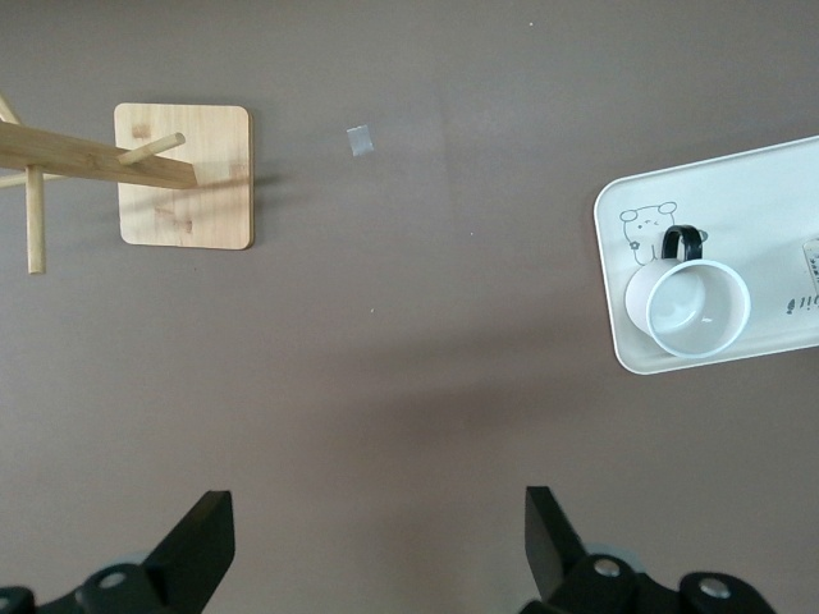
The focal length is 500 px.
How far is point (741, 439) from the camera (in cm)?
57.1
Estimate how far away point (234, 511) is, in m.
0.650
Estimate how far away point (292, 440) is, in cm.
62.6
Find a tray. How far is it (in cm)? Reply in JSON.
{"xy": [751, 201], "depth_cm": 52.8}
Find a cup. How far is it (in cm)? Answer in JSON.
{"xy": [689, 303], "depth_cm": 55.2}
